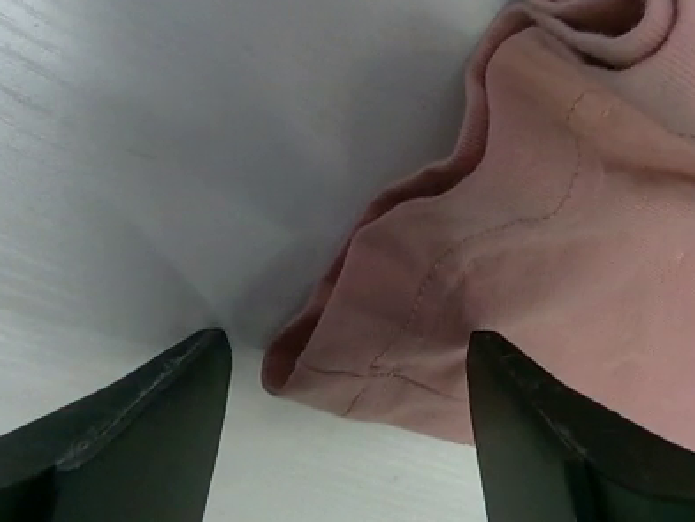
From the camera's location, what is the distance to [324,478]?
179 mm

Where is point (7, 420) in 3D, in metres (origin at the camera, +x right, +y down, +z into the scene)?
(-0.074, 0.035, 0.153)

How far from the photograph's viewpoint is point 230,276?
0.461 feet

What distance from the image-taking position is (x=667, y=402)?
17.7 cm

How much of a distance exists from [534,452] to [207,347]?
2.71 inches

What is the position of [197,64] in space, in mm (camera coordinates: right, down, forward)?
(-25, -33, 116)

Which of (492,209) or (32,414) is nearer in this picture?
(492,209)

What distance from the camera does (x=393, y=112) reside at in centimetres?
12.5

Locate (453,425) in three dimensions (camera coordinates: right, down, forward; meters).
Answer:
(0.026, 0.040, 0.166)

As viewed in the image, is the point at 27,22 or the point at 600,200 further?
the point at 600,200

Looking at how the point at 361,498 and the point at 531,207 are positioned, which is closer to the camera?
the point at 531,207

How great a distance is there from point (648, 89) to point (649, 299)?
6.8 centimetres

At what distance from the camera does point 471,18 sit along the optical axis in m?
0.118

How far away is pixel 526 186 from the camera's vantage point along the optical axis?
130 mm

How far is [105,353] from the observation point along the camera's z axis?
0.146 meters

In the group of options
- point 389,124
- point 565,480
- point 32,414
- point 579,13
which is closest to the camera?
point 565,480

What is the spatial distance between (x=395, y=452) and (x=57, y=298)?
0.090 metres

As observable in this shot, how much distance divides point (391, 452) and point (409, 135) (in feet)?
0.285

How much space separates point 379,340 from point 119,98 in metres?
0.069

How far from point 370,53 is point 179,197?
0.044 metres

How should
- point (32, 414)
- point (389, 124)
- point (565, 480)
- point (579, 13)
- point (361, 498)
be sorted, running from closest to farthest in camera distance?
point (565, 480)
point (579, 13)
point (389, 124)
point (32, 414)
point (361, 498)

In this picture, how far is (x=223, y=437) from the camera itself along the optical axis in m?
0.164

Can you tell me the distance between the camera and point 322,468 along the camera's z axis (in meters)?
0.176
